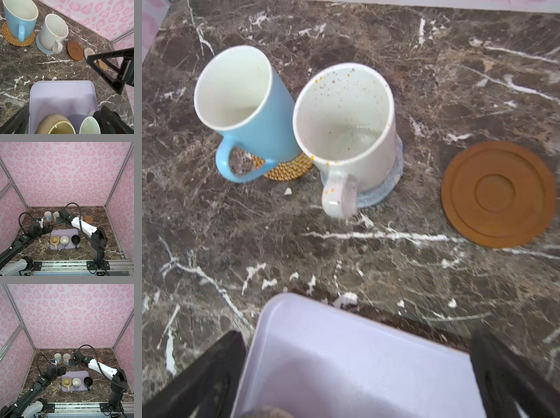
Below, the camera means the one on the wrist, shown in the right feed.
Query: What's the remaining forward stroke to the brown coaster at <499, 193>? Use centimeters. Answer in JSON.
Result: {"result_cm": 16.6}
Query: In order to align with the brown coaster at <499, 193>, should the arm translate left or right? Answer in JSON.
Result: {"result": "right"}
